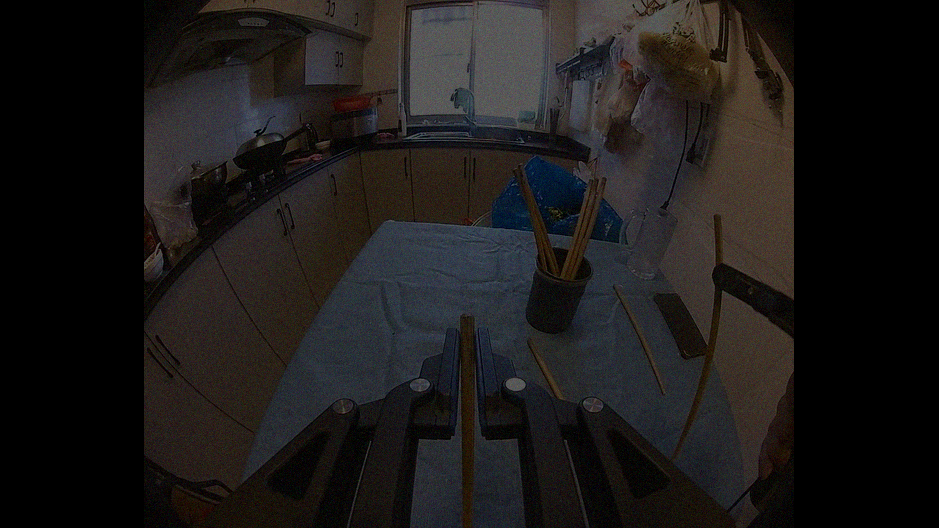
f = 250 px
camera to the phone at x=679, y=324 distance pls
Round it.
The camera is 34 cm from the phone at x=679, y=324.
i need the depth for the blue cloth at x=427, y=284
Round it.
It's 42 cm away.
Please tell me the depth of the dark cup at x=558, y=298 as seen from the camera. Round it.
Depth: 31 cm.
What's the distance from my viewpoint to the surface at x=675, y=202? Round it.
Estimated at 54 cm.
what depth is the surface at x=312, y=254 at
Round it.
109 cm from the camera.
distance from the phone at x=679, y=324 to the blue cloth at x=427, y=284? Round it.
Around 48 cm.
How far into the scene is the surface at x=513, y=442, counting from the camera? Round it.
22 cm, roughly.
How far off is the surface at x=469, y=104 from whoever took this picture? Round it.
Somewhere near 147 cm.
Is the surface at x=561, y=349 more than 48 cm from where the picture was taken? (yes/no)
no
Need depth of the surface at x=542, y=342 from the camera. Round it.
Somewhere near 33 cm.
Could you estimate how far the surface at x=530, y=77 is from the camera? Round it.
The camera is 147 cm from the surface at x=530, y=77.
